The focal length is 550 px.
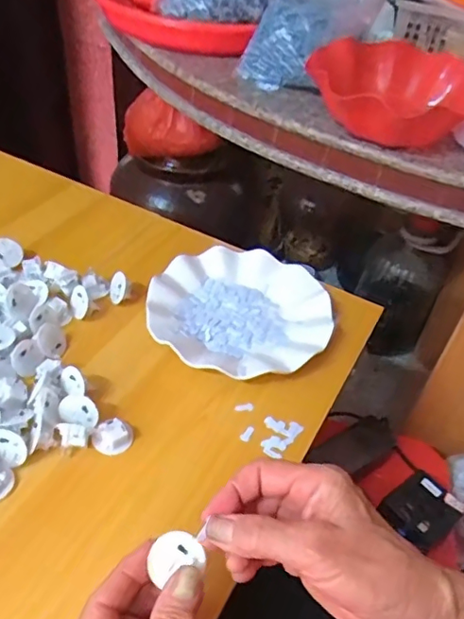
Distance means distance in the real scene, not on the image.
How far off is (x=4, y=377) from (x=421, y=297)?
85.4 centimetres

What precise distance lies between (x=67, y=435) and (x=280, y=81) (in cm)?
59.3

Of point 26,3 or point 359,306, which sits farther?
point 26,3

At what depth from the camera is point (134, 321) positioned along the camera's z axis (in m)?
0.54

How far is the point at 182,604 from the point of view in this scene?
0.28m

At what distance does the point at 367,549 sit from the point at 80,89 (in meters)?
1.19

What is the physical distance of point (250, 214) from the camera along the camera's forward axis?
4.383 feet

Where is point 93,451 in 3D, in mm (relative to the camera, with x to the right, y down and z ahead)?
(-113, 116, 439)

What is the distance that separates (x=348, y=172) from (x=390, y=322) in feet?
1.62

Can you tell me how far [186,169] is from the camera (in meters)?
1.12

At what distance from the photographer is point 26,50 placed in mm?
1182

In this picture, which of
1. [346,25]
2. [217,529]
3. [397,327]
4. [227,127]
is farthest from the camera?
[397,327]

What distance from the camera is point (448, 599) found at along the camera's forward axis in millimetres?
269

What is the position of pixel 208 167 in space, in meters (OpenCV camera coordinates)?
(-0.046, -0.271, 1.099)

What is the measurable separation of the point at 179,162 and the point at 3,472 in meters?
0.82

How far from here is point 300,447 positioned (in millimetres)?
462

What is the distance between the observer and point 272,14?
2.536 ft

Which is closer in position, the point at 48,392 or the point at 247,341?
the point at 48,392

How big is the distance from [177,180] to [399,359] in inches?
23.81

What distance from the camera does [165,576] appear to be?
0.980 feet

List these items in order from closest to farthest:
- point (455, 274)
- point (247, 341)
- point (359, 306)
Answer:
1. point (247, 341)
2. point (359, 306)
3. point (455, 274)

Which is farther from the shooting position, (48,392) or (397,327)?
(397,327)

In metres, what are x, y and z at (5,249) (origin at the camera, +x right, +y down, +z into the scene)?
(-0.240, -0.062, 0.593)
